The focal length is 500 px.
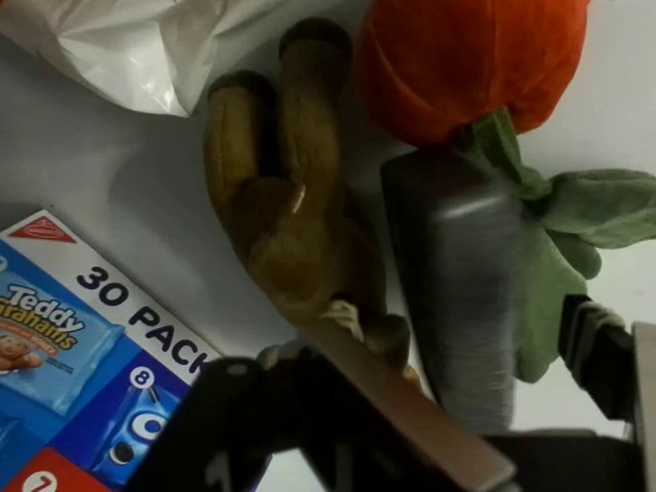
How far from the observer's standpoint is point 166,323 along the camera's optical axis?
341 millimetres

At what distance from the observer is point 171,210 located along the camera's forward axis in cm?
32.1

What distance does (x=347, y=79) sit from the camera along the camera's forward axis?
0.741 feet

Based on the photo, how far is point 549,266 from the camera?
0.632 feet

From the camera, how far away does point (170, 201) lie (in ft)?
1.04

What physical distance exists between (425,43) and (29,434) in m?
0.26

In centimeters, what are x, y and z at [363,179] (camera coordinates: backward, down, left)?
(-24.8, -3.3, -1.8)

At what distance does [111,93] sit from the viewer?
22.0 centimetres

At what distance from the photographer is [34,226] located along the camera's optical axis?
33.0 centimetres

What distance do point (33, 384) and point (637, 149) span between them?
315mm

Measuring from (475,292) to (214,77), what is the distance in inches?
6.19

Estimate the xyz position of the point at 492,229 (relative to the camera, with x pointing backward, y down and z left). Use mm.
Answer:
(-160, -5, -54)

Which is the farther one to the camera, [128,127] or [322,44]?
[128,127]

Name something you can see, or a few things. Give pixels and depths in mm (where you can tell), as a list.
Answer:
- dark grey block (454, 238)
- brown plush animal (296, 253): 195 mm
- red-orange plush (475, 61): 155 mm

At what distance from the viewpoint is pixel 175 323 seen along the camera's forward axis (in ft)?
1.14

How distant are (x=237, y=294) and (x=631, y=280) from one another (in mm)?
234

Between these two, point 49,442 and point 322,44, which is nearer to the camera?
point 322,44

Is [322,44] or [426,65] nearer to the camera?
[426,65]
